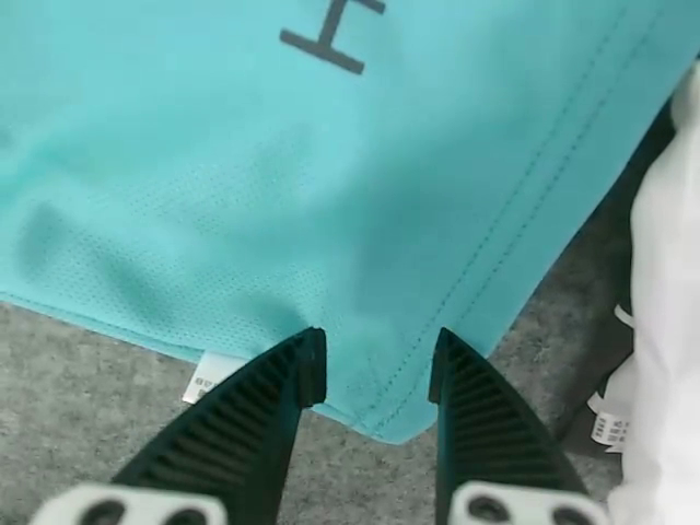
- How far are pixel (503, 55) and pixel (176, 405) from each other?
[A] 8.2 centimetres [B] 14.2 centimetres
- B
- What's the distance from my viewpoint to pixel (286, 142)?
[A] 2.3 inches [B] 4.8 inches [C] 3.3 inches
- B
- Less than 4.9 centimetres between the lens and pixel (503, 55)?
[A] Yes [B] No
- B
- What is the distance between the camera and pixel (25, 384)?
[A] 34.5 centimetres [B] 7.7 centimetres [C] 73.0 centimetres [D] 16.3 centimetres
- D
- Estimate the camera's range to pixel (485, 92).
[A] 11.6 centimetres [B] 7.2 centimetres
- A
